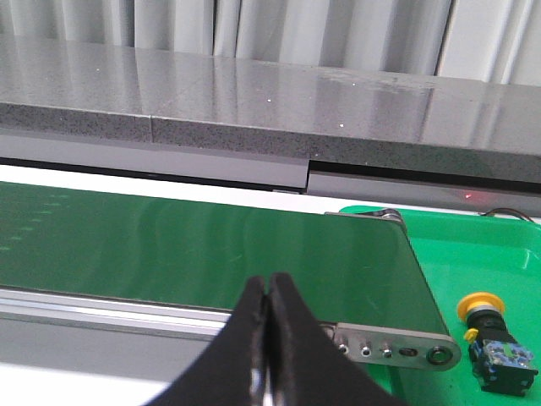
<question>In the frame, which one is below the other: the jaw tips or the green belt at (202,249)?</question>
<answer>the jaw tips</answer>
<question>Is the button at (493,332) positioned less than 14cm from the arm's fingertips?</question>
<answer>no</answer>
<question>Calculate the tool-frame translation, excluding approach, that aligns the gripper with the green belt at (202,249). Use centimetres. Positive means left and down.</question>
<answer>[5.7, 9.0]</answer>
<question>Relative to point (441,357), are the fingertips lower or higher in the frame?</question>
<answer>higher</answer>
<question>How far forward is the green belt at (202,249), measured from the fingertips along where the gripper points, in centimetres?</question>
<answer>20.1</answer>
